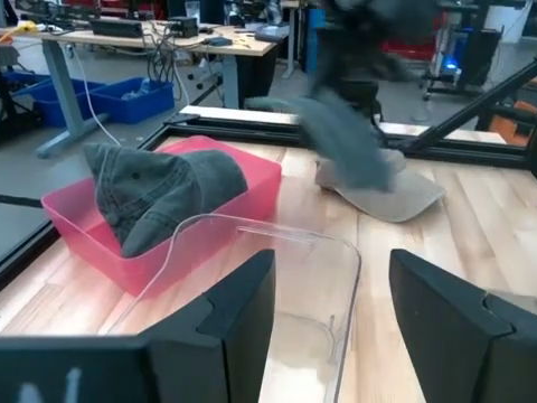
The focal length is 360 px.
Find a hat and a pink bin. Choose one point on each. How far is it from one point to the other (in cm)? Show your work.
Hat: pixel (158, 188), depth ≈ 45.3 cm
Pink bin: pixel (68, 203), depth ≈ 45.9 cm
Gap in the image plane ≈ 11.9 cm
Depth gap = 45.9 − 45.3 = 0.6 cm
Total distance = √(gap in the image plane² + depth gap²) = √(11.9² + 0.6²) = 11.9 cm
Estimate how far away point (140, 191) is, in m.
0.455
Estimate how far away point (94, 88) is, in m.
3.166
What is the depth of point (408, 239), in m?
0.507
